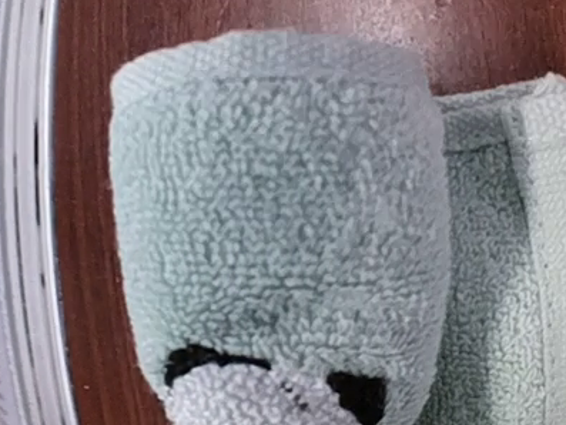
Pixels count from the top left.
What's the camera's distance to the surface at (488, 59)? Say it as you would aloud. Three inches
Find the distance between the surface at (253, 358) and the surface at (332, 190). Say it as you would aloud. One inch
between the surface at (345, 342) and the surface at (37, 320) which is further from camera The surface at (37, 320)
